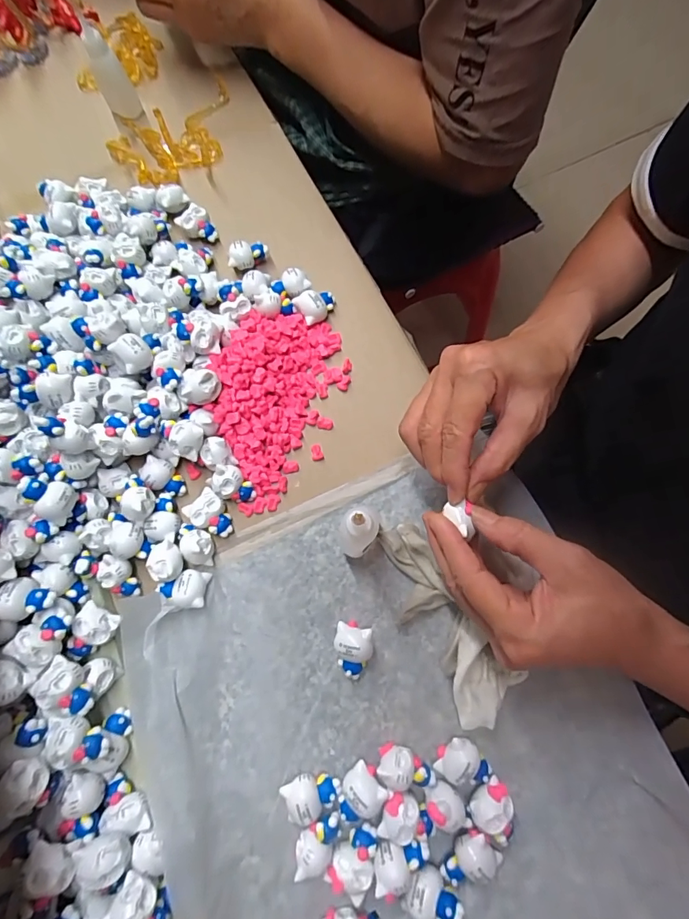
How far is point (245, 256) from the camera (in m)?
0.362
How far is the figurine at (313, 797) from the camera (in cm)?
27.1
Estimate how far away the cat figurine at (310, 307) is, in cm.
35.6
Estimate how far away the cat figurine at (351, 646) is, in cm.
29.2
